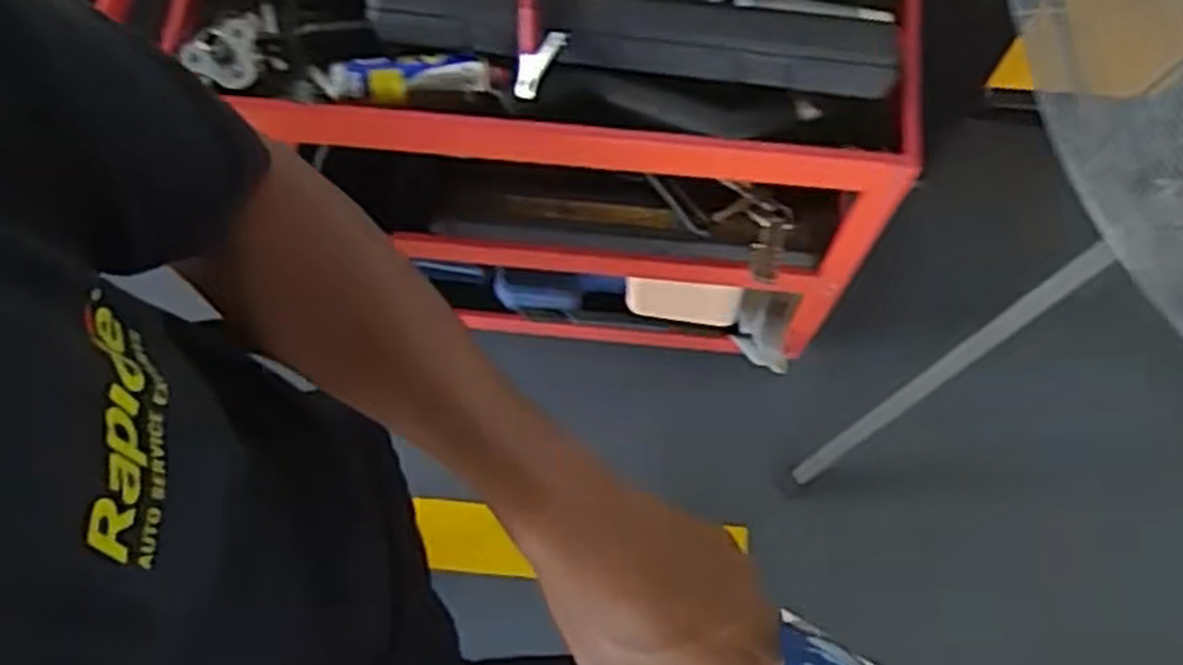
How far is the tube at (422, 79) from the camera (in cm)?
87.7
